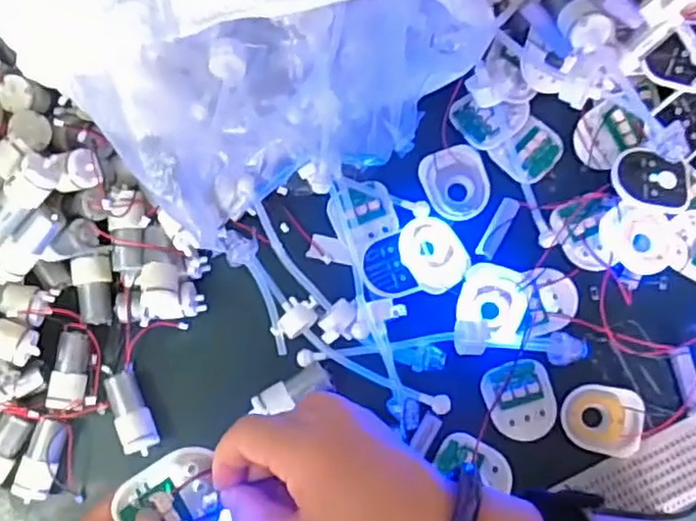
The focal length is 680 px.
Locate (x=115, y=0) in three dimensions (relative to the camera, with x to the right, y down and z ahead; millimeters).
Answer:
(-127, -142, 373)

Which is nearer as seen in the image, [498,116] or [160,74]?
[160,74]

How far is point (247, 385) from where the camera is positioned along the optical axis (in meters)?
0.510

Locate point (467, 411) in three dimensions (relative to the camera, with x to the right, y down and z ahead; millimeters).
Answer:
(91, 116, 519)

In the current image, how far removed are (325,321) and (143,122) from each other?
0.197 m

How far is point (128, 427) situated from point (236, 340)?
0.104 meters

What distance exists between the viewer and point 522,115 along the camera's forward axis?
549mm

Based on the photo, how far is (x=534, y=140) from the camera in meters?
0.546

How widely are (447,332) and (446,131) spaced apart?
6.33 inches

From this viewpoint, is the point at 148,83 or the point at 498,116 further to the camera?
the point at 498,116

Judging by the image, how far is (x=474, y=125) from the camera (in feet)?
1.796

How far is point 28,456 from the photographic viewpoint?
49.1 centimetres

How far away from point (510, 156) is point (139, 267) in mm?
298

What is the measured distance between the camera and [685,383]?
1.694 feet

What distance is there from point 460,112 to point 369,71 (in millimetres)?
89

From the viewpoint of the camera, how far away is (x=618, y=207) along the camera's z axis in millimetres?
522

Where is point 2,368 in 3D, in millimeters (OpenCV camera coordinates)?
(-255, 80, 482)

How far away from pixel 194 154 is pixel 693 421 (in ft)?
1.386

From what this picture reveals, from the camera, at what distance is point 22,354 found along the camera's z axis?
0.475 m

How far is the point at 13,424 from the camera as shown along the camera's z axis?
49.7 centimetres
